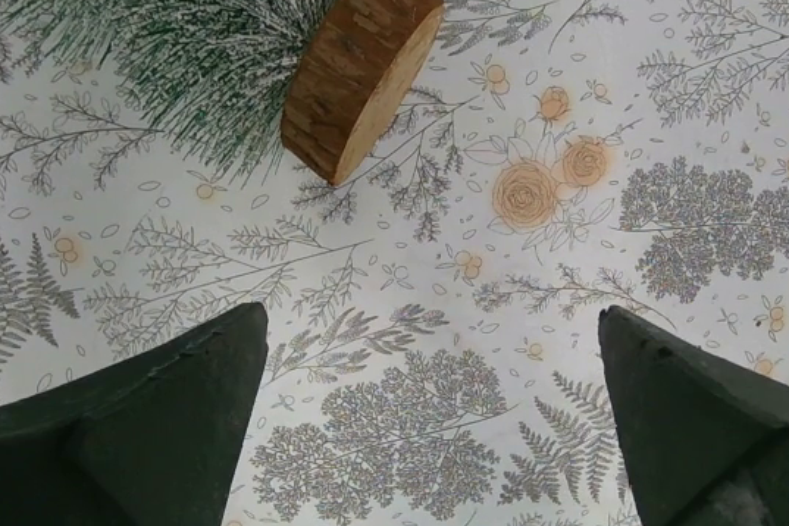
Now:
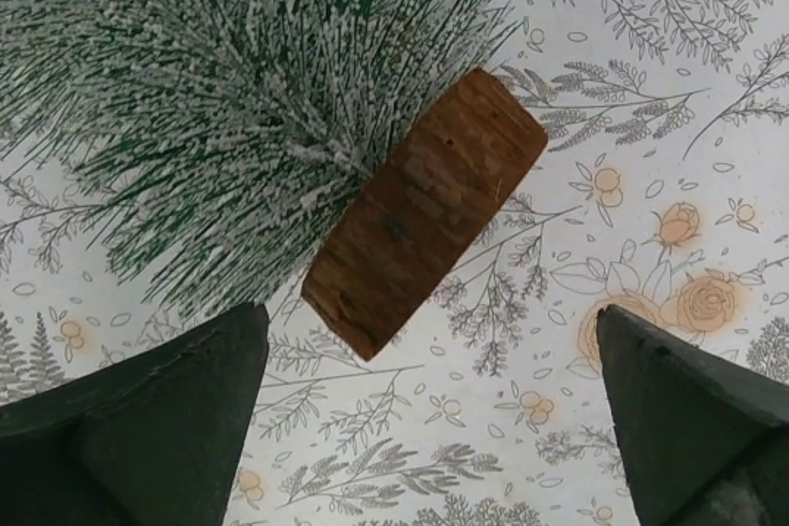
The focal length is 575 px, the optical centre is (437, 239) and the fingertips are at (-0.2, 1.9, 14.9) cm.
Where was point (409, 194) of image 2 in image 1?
[355, 19]
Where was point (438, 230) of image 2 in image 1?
[377, 40]
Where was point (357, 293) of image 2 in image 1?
[327, 94]
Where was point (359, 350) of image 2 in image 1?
[328, 148]
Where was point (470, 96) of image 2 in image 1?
out of view
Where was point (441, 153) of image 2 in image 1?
out of view
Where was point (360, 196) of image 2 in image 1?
[320, 26]
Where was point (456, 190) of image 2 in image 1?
[386, 15]
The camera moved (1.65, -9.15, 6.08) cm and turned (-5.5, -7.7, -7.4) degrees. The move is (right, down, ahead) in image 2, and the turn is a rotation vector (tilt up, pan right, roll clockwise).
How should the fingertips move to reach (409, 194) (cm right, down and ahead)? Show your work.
Match in image 1: (355, 19)
Lens distortion: small
With the camera's turn undone = (355, 19) rotated by (5.5, 7.7, 7.4) degrees = (464, -49)
Disparity in y = -49 − 194 = -243 px
Pixels from centre = -49 − 239 = -288 px
Depth = (focal length × move down − pixels from centre × move ahead) ÷ disparity = (575 × (-9.15) − (-288) × 6.08) ÷ (-243) = (-5261.25 − (-1751.04)) ÷ (-243) = -3510.21 ÷ (-243) = 14.4 cm
Right of the camera = (x − centre x) × depth ÷ focal length = (409 − 437) × 14.4 ÷ 575 = -0.7 cm
Down from the camera = (y − centre y) × depth ÷ focal length = (194 − 239) × 14.4 ÷ 575 = -1.1 cm
Offset = (right, down, depth) − fingertips = (-0.7, -1.1, 14.4) − (-0.2, 1.9, 14.9) = (-0.5, -3.0, -0.5) cm
Between the fingers? no
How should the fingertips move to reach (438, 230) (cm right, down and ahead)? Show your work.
Match in image 1: (377, 40)
Lens distortion: small
With the camera's turn undone = (377, 40) rotated by (5.5, 7.7, 7.4) degrees = (484, -25)
Disparity in y = -25 − 230 = -255 px
Pixels from centre = -25 − 239 = -264 px
Depth = (focal length × move down − pixels from centre × move ahead) ÷ disparity = (575 × (-9.15) − (-264) × 6.08) ÷ (-255) = (-5261.25 − (-1605.12)) ÷ (-255) = -3656.13 ÷ (-255) = 14.3 cm
Right of the camera = (x − centre x) × depth ÷ focal length = (438 − 437) × 14.3 ÷ 575 = 0.0 cm
Down from the camera = (y − centre y) × depth ÷ focal length = (230 − 239) × 14.3 ÷ 575 = -0.2 cm
Offset = (right, down, depth) − fingertips = (0.0, -0.2, 14.3) − (-0.2, 1.9, 14.9) = (0.2, -2.1, -0.6) cm
Between the fingers? no
